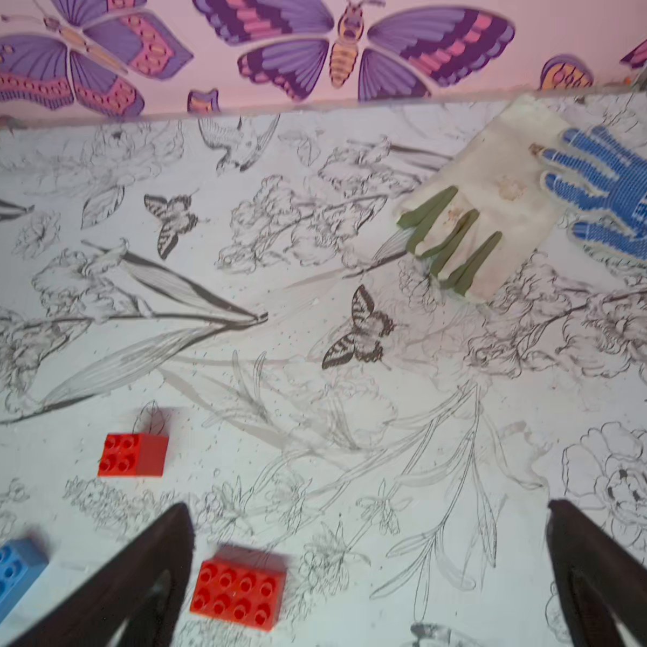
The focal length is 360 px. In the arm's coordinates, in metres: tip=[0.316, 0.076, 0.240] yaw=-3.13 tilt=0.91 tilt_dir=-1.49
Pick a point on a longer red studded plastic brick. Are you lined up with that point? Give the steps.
Longer red studded plastic brick: at (238, 586)
Where the gripper would land, going straight down: (393, 509)
Error right in the picture ≈ -0.118 m
Error up in the picture ≈ -0.051 m
Picture right, in the arm's axes = (cos(yaw), sin(yaw)) = (cos(-3.13), sin(-3.13)) = (-1.000, -0.012)
Picture up, in the arm's axes = (-sin(yaw), cos(yaw)) = (0.012, -1.000)
Move = error right × picture right + error up × picture up = -0.118 × (-1.000, -0.012) + (-0.051) × (0.012, -1.000) = (0.117, 0.052) m
New position = tip + move = (0.316, 0.076) + (0.117, 0.052) = (0.433, 0.128) m
Distance to move = √(0.117² + 0.052²) = 0.128 m
Lined up (within 0.02 m)? 0.128 ≥ 0.02, so no
